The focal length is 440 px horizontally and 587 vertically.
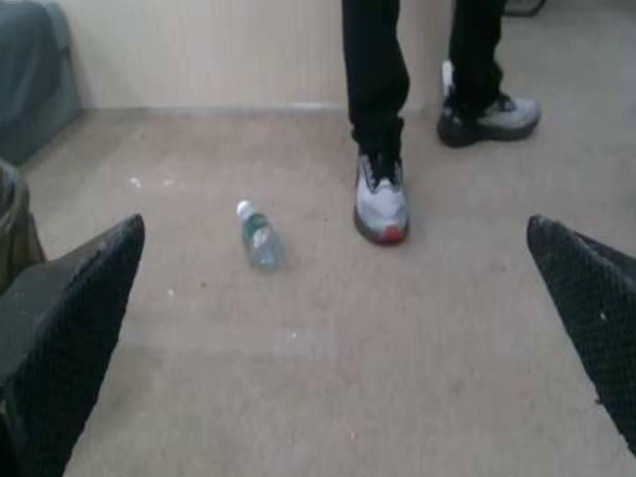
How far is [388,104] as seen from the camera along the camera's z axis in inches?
36.35

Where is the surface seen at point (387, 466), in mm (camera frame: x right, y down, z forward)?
(87, 214, 556)

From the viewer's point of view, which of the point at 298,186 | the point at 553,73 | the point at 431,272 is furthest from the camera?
the point at 553,73

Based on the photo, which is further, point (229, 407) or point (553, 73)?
point (553, 73)

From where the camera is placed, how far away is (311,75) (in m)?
1.425

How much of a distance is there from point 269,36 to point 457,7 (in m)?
0.570

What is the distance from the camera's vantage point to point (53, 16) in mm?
1354

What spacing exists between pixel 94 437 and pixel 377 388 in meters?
0.399

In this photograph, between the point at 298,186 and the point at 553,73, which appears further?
the point at 553,73

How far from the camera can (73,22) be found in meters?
1.423

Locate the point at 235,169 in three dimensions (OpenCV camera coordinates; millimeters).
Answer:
(-219, -138, 1152)

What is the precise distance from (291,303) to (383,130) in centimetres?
35.3

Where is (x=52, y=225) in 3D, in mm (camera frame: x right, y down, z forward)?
(-621, -22, 992)

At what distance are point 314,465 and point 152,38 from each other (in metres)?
1.248

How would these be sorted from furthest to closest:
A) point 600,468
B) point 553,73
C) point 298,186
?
point 553,73, point 298,186, point 600,468

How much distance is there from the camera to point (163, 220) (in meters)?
0.988

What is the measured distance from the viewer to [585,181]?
1033mm

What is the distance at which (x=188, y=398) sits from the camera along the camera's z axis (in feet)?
2.085

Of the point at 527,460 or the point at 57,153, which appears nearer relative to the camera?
the point at 527,460

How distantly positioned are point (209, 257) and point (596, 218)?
0.795 metres

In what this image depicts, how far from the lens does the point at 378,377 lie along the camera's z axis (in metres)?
0.656

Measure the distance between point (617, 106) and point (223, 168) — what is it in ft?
3.857

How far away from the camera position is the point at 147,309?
0.775 metres
